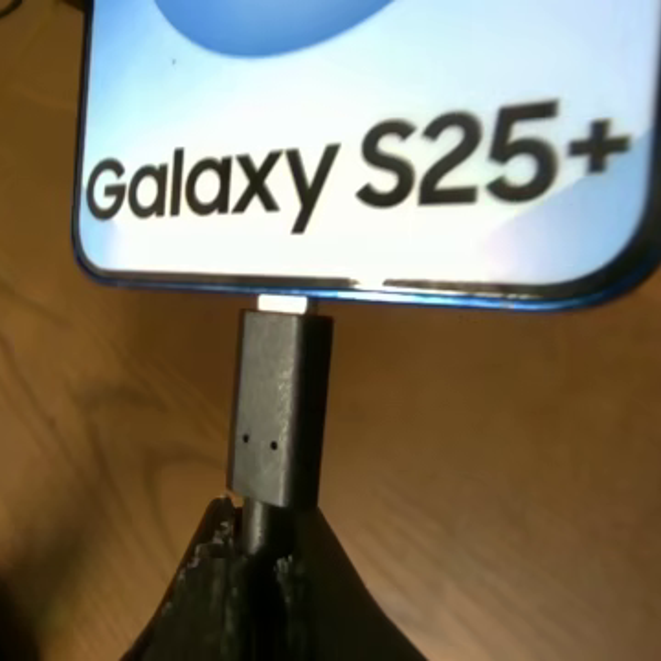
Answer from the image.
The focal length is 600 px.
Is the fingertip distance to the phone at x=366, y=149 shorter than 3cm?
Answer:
no
